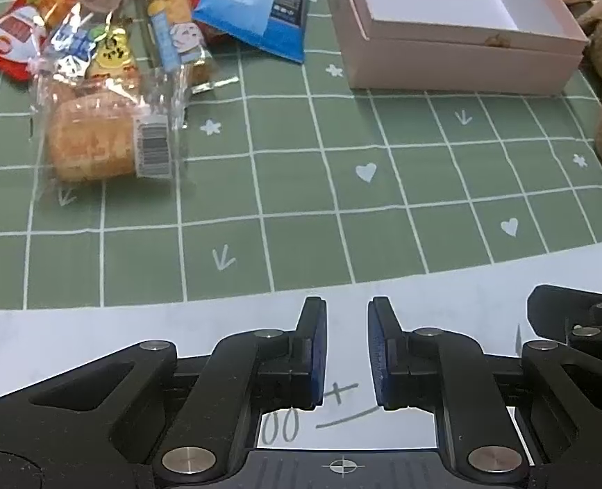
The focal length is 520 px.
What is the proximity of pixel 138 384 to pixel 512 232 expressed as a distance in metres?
0.32

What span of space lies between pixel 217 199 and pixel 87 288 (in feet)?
0.32

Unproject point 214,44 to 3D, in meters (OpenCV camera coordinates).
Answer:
(-0.072, -0.159, 0.392)

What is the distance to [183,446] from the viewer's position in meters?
0.07

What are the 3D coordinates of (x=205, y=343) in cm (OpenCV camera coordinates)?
(-5.3, 5.5, 28.1)

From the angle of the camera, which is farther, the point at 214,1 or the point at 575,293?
the point at 214,1

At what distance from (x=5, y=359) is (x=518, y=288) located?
319 millimetres

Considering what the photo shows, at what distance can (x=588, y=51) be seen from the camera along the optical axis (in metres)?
0.44

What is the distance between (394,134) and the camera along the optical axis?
1.218 ft

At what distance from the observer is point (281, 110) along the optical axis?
36.7 centimetres

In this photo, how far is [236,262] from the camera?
1.007 feet

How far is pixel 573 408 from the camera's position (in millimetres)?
68

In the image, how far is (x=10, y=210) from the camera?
298mm

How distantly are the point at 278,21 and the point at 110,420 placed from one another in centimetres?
37.3

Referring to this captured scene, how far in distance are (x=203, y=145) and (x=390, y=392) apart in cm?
27.7

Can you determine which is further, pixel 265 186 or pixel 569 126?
pixel 569 126

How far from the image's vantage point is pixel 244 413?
77mm

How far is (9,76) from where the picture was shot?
1.146 ft

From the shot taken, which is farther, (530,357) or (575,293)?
(575,293)

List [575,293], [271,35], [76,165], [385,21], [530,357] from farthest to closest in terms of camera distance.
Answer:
[271,35], [385,21], [76,165], [575,293], [530,357]

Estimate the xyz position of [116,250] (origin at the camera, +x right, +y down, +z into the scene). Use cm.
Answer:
(-11.0, 0.5, 29.9)

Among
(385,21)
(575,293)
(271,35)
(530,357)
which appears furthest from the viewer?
(271,35)

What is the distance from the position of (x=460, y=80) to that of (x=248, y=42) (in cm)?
17.2
